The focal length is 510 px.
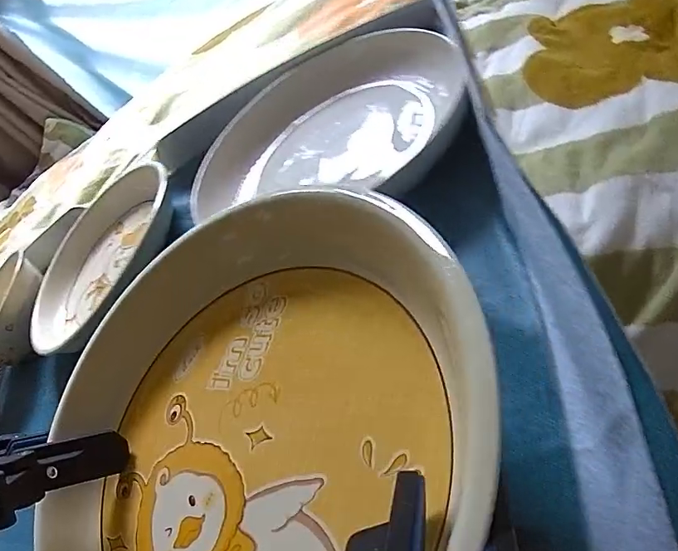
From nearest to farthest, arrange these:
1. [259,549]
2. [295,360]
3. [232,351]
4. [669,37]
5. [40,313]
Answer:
[259,549], [295,360], [232,351], [40,313], [669,37]

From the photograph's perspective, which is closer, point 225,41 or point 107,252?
point 107,252

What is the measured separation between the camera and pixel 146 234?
0.327m

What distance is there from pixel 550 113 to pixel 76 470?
0.524 m

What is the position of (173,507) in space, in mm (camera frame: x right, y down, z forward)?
(-64, 81, 166)

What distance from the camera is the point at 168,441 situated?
186 mm

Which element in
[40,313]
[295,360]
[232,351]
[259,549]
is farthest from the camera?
[40,313]

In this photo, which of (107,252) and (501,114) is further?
(501,114)

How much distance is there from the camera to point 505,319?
18.7 cm

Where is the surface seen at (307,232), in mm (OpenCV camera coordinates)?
(-11, -15, 182)

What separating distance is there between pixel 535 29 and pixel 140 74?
1.411 meters

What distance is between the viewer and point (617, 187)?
0.402 metres

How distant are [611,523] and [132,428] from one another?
7.50 inches

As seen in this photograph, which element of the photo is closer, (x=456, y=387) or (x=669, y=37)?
(x=456, y=387)

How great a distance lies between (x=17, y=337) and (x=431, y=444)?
42.5 centimetres

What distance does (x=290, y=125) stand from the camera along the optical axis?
342 millimetres

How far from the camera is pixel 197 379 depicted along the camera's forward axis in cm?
19.6

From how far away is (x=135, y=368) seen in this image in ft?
0.701

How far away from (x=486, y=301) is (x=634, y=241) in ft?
0.888

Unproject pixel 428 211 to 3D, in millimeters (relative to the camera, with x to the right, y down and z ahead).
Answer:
(42, -31, 239)

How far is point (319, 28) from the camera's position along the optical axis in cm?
90.4

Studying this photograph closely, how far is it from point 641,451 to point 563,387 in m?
0.051

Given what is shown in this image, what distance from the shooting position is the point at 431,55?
27.4 cm
